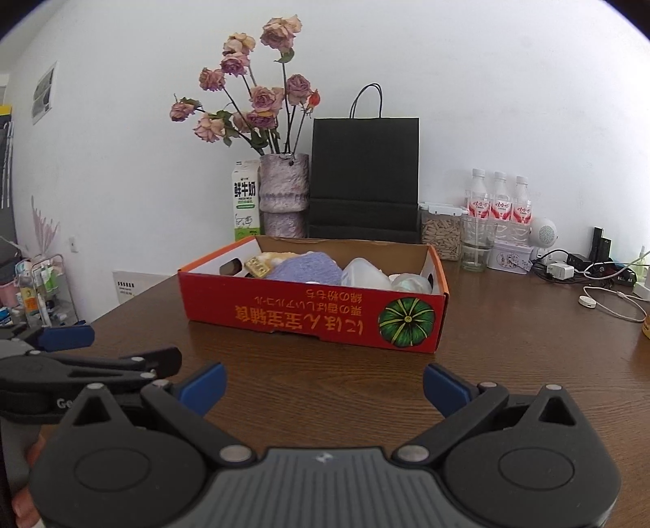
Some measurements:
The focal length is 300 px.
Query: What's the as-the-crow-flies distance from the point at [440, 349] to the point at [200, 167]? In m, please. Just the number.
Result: 0.890
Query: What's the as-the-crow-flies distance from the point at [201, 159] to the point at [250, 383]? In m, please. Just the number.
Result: 0.837
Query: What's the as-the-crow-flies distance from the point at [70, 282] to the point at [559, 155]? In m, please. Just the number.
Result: 2.267
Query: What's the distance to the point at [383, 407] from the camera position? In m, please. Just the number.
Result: 0.244
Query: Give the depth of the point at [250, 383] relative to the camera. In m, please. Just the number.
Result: 0.274
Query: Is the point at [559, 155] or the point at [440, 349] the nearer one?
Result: point at [440, 349]
